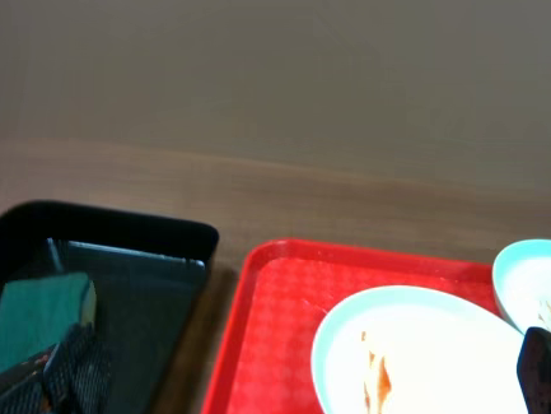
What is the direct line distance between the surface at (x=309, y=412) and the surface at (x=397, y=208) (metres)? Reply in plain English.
Just about 0.321 m.
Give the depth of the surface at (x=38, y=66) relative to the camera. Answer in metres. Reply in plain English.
Around 0.568 m.
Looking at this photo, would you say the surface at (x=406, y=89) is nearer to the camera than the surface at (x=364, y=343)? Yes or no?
No.
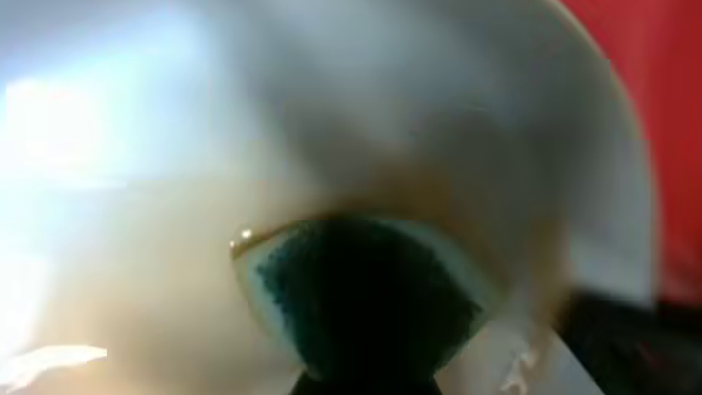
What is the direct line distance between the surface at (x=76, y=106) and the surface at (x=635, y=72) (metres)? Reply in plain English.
Just about 0.129 m.
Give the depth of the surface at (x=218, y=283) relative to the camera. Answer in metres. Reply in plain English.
Around 0.088 m.
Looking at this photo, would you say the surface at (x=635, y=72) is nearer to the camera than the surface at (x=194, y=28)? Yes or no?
No.
